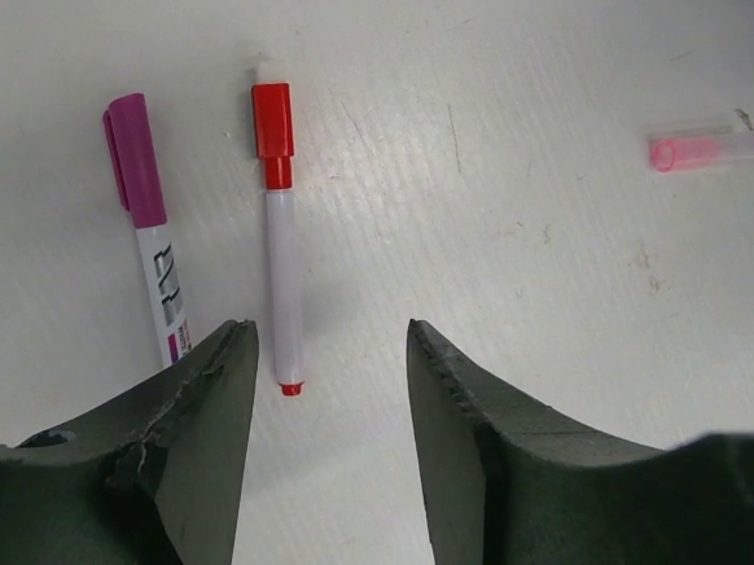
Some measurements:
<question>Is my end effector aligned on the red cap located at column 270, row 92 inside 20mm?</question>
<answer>No.</answer>
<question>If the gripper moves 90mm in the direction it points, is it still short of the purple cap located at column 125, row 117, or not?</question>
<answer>No.</answer>
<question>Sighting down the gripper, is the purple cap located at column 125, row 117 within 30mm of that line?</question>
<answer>No.</answer>
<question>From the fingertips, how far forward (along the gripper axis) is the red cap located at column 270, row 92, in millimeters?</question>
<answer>72</answer>
